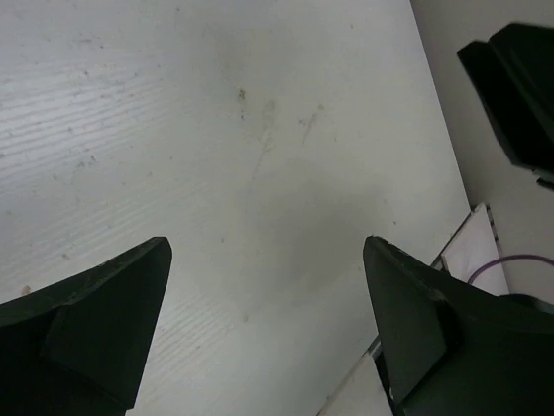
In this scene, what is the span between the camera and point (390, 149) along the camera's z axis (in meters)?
0.463

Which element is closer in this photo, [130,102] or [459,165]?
[130,102]

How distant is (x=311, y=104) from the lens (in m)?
0.367

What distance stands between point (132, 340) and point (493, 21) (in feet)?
2.054

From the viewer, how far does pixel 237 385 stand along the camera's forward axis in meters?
0.279

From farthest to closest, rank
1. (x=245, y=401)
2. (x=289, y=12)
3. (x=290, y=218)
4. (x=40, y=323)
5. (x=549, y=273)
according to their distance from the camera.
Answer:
(x=549, y=273), (x=289, y=12), (x=290, y=218), (x=245, y=401), (x=40, y=323)

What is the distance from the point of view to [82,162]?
220mm

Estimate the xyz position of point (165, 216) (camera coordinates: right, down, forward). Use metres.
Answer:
(-0.073, 0.005, 0.252)

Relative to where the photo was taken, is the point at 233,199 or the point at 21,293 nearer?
the point at 21,293

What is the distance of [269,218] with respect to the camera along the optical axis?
316 mm

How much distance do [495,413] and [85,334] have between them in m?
0.085

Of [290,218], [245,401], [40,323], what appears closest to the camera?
[40,323]

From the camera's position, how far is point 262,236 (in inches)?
12.16

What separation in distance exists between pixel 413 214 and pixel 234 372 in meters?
0.312

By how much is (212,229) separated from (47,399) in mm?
204

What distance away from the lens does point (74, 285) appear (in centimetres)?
9.5

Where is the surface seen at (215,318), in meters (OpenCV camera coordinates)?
(-0.043, 0.078, 0.272)

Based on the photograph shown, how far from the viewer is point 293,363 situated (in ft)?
1.051

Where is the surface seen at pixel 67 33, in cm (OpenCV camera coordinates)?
(-12.1, -10.2, 22.1)

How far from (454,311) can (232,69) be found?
0.888ft

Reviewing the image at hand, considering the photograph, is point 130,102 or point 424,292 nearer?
point 424,292

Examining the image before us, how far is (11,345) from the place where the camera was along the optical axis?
0.064 metres

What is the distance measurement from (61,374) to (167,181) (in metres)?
0.186
